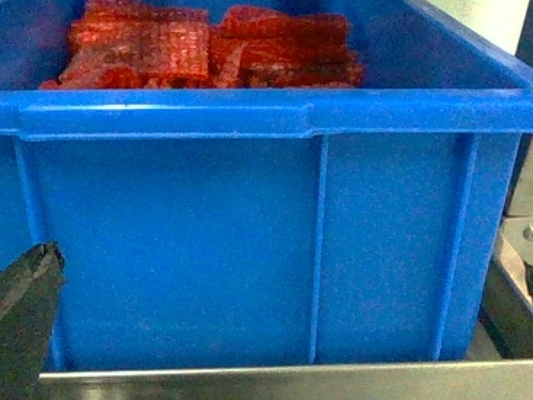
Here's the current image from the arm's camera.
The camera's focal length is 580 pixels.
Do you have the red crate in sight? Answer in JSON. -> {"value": false}
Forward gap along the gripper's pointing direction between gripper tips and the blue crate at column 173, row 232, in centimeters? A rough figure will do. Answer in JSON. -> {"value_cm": 13}
